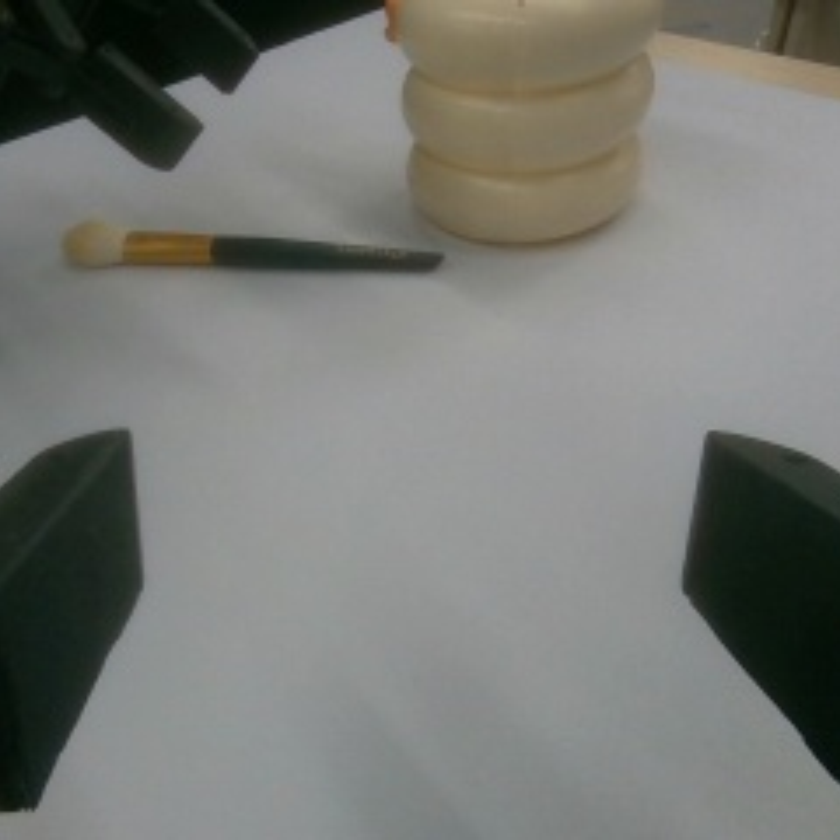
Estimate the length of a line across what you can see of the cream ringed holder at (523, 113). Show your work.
Physical span ≈ 9.1 cm
Opposite edges: (407, 122), (642, 122)
Span in pixels = 642 − 407 = 235 px
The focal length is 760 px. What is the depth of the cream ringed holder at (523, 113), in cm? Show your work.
Distance from the camera = focal length × physical span ÷ span in pixels = 760 × 9.1 ÷ 235 = 29.4 cm
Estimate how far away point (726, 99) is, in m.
0.402
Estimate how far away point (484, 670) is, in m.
0.189
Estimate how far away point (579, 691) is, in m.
0.183
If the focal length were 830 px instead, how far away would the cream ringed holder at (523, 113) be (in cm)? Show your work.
Distance from the camera = focal length × physical span ÷ span in pixels = 830 × 9.1 ÷ 235 = 32.1 cm
